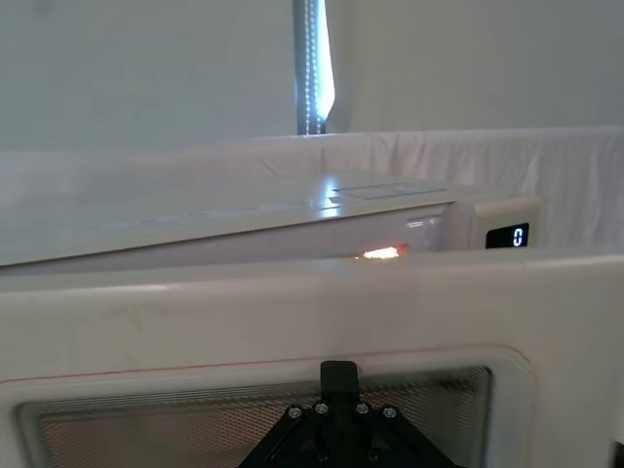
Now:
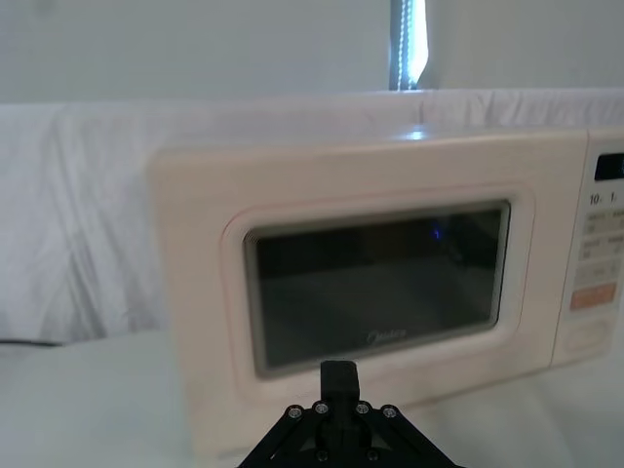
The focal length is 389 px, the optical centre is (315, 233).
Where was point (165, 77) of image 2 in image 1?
[33, 118]
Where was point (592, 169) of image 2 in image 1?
[481, 245]
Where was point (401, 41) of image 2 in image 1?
[307, 79]
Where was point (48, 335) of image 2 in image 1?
out of view
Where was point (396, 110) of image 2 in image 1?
[296, 158]
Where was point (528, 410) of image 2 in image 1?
out of view
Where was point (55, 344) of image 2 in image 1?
out of view
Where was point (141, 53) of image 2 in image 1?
out of view
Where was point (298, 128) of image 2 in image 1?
[184, 181]
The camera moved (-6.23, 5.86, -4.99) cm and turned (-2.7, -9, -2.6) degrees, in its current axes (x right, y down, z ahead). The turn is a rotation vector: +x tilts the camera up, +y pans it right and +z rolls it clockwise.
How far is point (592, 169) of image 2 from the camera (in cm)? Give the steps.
In image 1: (481, 245)
Lens distortion: small
With the camera's turn undone = (481, 245) rotated by (2.7, 9, 2.6) degrees = (559, 236)
Parallax in y = 236 - 169 = 67 px
Pixels from centre = 236 - 233 = 3 px
Depth = (focal length · move down - pixels from centre · move ahead) / parallax = (389 · 5.86 - 3 · (-4.99)) / 67 = (2279.54 - (-14.97)) / 67 = 2294.51 / 67 = 34.2 cm
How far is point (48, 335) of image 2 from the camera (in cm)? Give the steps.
In image 1: out of view, so can't triangulate
Depth ≈ 55.2 cm
